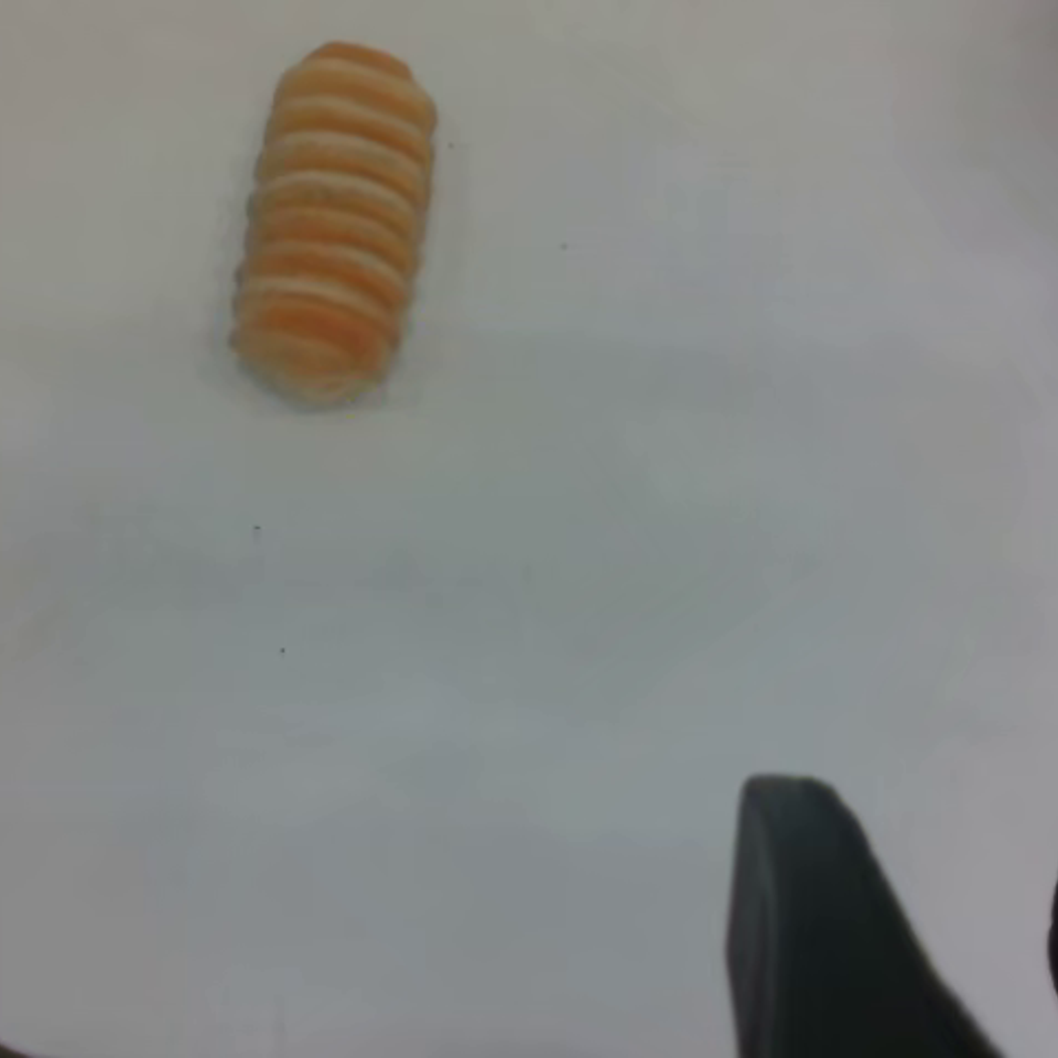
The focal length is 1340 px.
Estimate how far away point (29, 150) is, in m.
0.529
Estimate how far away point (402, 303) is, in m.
0.472
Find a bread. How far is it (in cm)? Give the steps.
Location: (340, 203)
Edges: (249, 208), (420, 240)
Apparent span = √((420 − 249)² + (240 − 208)²) = 174 px
True span ≈ 6.2 cm
Distance from the camera = focal length × true span / apparent span = 1340 × 6.2 / 174 = 47.7 cm
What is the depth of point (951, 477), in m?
0.480
